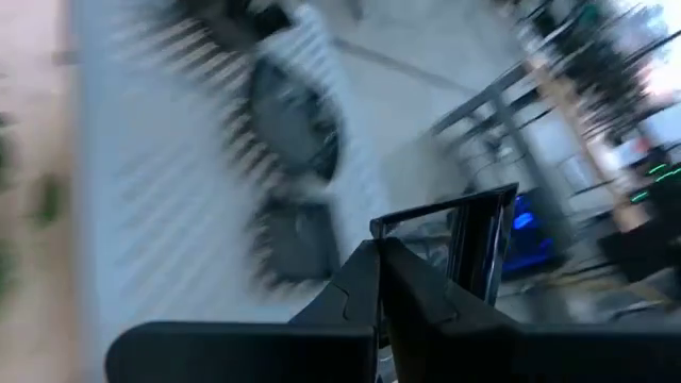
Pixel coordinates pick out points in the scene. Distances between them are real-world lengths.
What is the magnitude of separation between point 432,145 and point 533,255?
103.7cm

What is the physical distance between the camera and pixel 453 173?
2.638 m

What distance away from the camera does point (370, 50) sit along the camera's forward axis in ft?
8.645

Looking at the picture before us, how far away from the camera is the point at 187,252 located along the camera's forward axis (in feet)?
0.636

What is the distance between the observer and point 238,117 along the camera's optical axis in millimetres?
260

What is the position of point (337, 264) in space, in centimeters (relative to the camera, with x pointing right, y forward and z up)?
(-0.3, 24.8, -5.1)

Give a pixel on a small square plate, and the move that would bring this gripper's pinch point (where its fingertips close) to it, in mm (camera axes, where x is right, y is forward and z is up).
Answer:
[484,250], offset (38, 7, -1)

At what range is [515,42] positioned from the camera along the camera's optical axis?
5.525 meters

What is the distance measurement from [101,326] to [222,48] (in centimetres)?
21.6

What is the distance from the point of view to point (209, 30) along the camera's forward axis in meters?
0.272

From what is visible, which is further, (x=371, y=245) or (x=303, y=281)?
(x=303, y=281)

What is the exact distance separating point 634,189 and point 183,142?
2797mm

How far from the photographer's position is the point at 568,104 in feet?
7.017

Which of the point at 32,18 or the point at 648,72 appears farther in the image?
the point at 648,72

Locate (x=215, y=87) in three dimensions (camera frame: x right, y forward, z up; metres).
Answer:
(-0.095, 0.257, 0.080)

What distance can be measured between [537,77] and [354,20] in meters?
1.406

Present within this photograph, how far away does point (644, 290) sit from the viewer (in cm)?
234.5

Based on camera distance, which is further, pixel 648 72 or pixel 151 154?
pixel 648 72
